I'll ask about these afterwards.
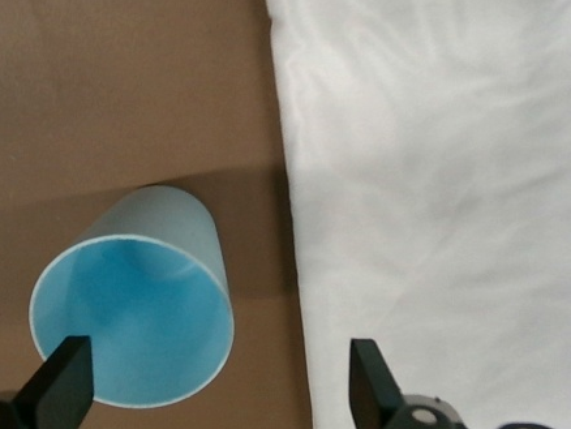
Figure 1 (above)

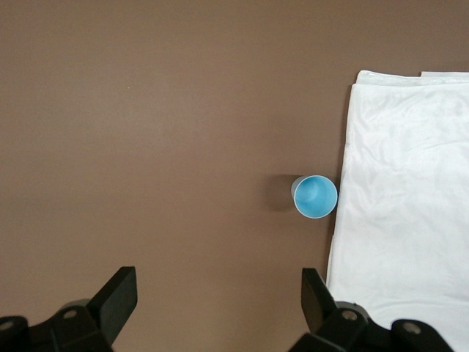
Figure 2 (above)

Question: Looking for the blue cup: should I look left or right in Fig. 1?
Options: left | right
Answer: left

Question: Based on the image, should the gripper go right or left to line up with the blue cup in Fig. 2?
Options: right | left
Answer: right

